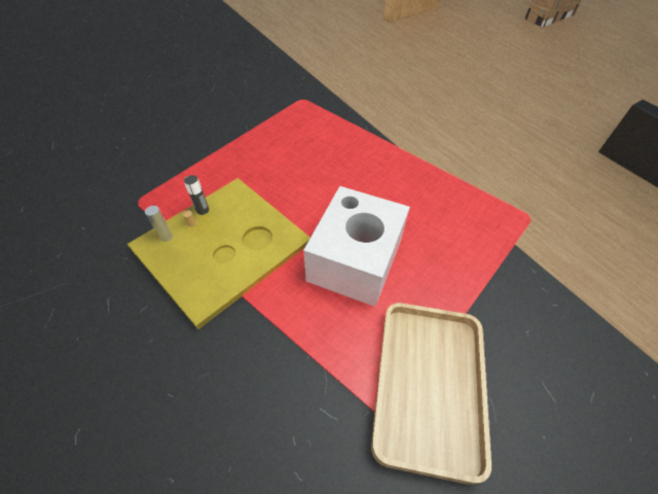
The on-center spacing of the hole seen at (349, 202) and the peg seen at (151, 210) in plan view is 9 inches.
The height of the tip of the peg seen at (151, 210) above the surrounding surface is 2 inches.
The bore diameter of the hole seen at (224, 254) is 1 inch.
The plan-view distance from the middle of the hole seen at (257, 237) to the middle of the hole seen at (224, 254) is 2 inches.
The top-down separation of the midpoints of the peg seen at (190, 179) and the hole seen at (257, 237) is 4 inches.
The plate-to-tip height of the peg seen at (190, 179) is 2 inches.
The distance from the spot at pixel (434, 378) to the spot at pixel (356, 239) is 7 inches.
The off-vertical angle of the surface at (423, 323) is 90 degrees.
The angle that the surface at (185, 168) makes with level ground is 7 degrees.
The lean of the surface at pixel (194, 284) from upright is 90 degrees.
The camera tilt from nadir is 37 degrees.
